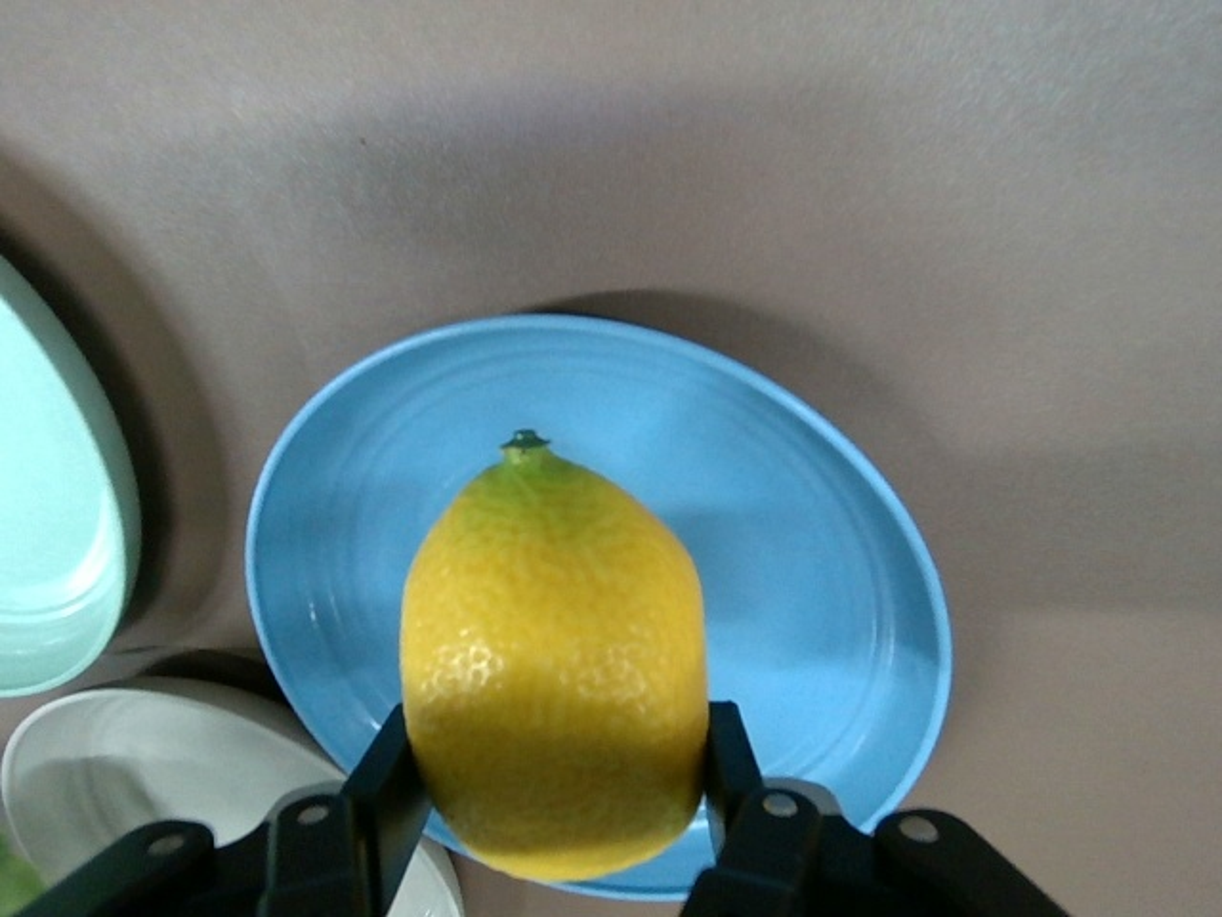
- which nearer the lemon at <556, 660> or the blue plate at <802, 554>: the lemon
